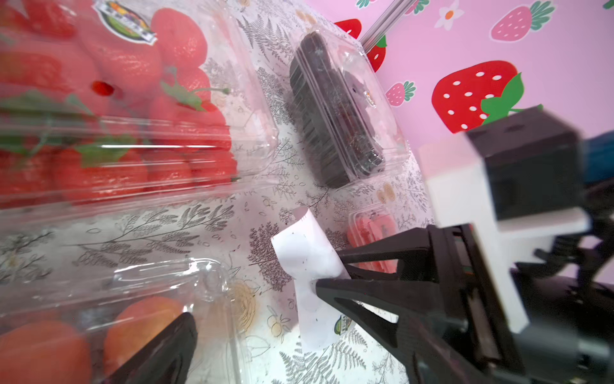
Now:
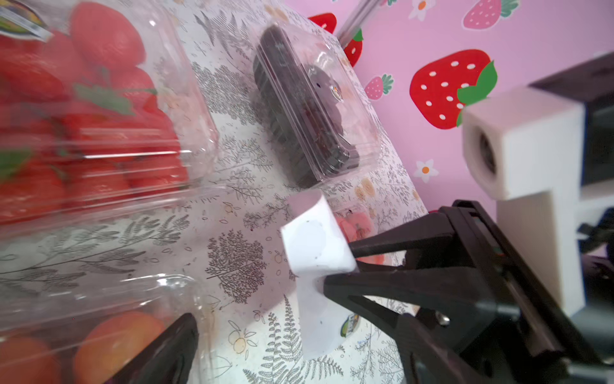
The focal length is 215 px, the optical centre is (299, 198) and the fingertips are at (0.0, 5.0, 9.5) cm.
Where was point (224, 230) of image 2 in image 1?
[262, 222]
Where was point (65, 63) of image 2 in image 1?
[152, 63]
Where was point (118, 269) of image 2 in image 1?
[177, 249]
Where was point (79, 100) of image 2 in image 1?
[161, 96]
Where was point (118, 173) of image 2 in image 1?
[184, 163]
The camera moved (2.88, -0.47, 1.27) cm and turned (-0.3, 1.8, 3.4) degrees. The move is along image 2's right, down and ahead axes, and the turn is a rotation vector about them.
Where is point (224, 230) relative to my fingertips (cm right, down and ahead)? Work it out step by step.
In image 1: (262, 222)
Lens distortion: small
With the camera's turn undone = (262, 222) rotated by (0.3, -1.8, -3.4) degrees = (257, 223)
Parallax in x = 257 - 224 = 33 px
Pixels from centre = 257 - 299 = -42 px
Depth = (focal length · move right - pixels from centre · move ahead) / parallax = (215 · 2.88 - (-42) · 1.27) / 33 = (619.2 - (-53.34)) / 33 = 672.54 / 33 = 20.4 cm
Right of the camera ≈ -7.2 cm
Down from the camera ≈ 2.8 cm
Offset = (right, down, depth) - fingertips = (-7.2, 2.8, 20.4) - (0.0, 5.0, 9.5) = (-7.2, -2.2, 10.9) cm
Would closing now pinch that exact spot? no
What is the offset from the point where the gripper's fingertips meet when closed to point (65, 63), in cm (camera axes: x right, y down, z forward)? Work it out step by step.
In image 1: (152, 63)
Lens distortion: small
With the camera's turn undone = (152, 63) rotated by (0.3, -1.8, -3.4) degrees = (133, 68)
Parallax in x = 133 - 65 = 68 px
Pixels from centre = 133 - 299 = -166 px
Depth = (focal length · move right - pixels from centre · move ahead) / parallax = (215 · 2.88 - (-166) · 1.27) / 68 = (619.2 - (-210.82)) / 68 = 830.02 / 68 = 12.2 cm
Right of the camera ≈ -13.3 cm
Down from the camera ≈ -7.2 cm
Offset = (right, down, depth) - fingertips = (-13.3, -7.2, 12.2) - (0.0, 5.0, 9.5) = (-13.3, -12.2, 2.7) cm
Would closing now pinch that exact spot? no
